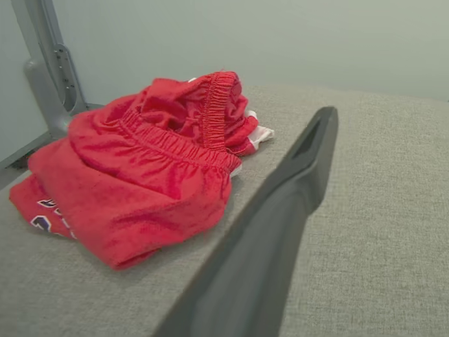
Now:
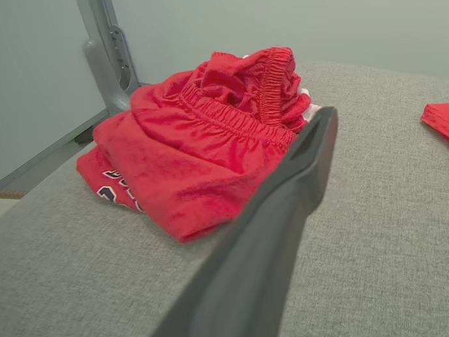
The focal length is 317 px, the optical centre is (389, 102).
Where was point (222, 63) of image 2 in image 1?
[163, 89]
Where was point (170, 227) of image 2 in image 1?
[105, 255]
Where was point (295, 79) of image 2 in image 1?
[242, 102]
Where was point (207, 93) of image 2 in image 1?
[147, 119]
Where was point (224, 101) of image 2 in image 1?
[165, 126]
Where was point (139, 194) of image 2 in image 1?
[74, 222]
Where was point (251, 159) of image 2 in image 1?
[189, 185]
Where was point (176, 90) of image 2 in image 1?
[117, 116]
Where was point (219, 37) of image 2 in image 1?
[172, 56]
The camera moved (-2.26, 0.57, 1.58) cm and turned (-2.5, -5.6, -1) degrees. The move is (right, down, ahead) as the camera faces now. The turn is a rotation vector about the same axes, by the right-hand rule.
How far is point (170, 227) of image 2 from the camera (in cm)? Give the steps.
In image 1: (105, 255)
Lens distortion: too large to triangulate
Depth by eye ≈ 18.2 cm
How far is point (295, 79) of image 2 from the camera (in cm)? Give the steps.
In image 1: (242, 102)
Lens distortion: small
With the camera's turn undone = (242, 102) rotated by (2.5, 5.6, 1) degrees = (278, 86)
Parallax in x = 278 - 295 = -17 px
Pixels from centre = 278 - 389 = -111 px
Depth = (focal length * move right - pixels from centre * move ahead) / parallax = (317 * (-2.26) - (-111) * 1.58) / (-17) = (-716.42 - (-175.38)) / (-17) = -541.04 / (-17) = 31.8 cm
